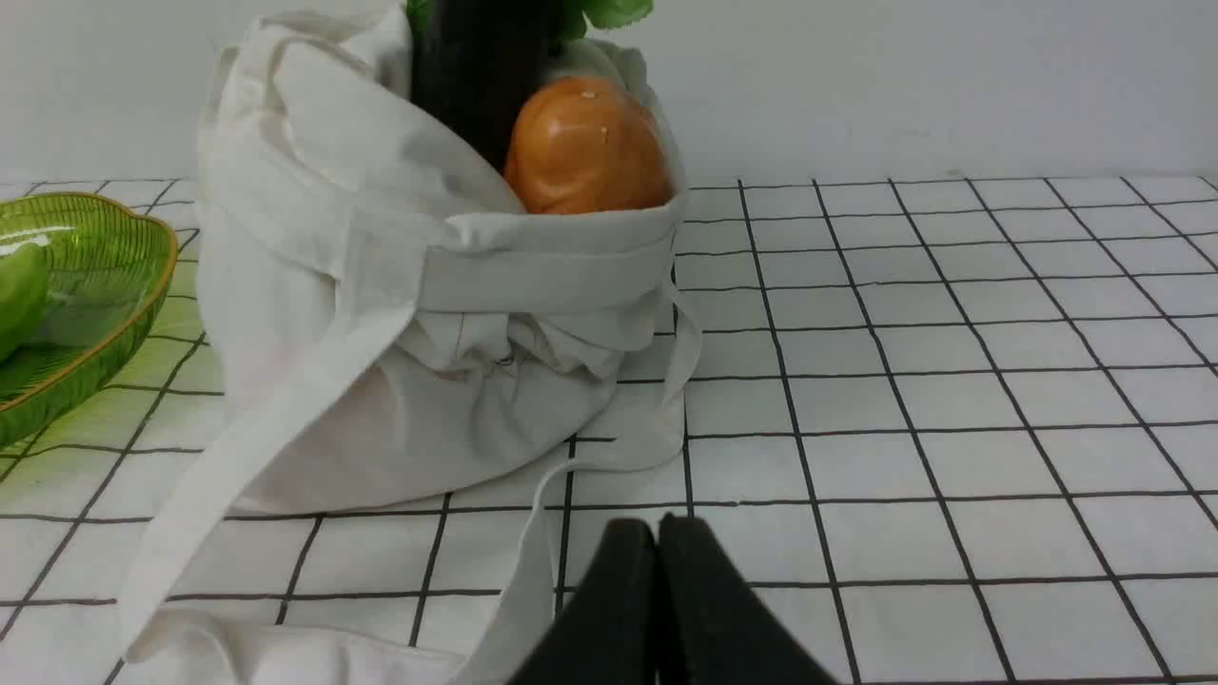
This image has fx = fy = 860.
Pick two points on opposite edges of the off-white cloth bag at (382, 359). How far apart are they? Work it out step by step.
Actual span ≈ 19.3 cm
Edge pixels: (206, 329), (683, 412)
Span in the image = √((683 - 206)² + (412 - 329)²) = 484 px
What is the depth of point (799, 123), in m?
0.55
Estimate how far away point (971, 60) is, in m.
0.52
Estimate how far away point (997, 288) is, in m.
0.46
